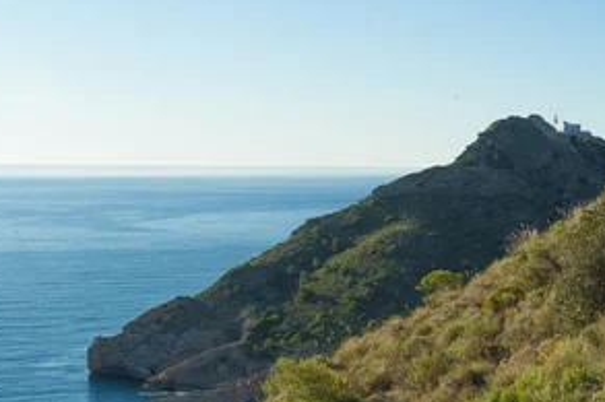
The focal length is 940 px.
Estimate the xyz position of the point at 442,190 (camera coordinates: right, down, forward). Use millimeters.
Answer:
(9865, -729, 65400)

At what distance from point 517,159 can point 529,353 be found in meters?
54.8

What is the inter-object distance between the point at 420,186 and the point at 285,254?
1121 centimetres

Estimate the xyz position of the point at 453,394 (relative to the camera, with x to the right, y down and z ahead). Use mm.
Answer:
(2931, 3791, 17998)

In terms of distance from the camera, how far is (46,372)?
57.4 m

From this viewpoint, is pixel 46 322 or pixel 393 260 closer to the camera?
pixel 393 260

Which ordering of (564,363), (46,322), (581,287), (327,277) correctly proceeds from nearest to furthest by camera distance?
(564,363), (581,287), (327,277), (46,322)

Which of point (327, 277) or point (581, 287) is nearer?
point (581, 287)

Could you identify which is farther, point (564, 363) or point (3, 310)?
point (3, 310)

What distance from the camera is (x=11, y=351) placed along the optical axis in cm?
6259

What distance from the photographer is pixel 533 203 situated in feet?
210

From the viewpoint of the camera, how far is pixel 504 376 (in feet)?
53.7

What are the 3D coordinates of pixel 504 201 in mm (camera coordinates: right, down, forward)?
(13973, -12, 63834)

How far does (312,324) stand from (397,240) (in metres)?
9.28

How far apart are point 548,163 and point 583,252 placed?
5574cm

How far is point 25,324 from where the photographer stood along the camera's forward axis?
2829 inches

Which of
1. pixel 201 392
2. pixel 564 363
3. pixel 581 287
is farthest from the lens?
pixel 201 392

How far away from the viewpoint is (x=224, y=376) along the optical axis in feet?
169

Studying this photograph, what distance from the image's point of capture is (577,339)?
13.6m

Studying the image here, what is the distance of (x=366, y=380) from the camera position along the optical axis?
2352 centimetres

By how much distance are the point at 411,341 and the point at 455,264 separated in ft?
100.0

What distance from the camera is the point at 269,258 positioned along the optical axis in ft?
210

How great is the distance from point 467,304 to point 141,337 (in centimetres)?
3447
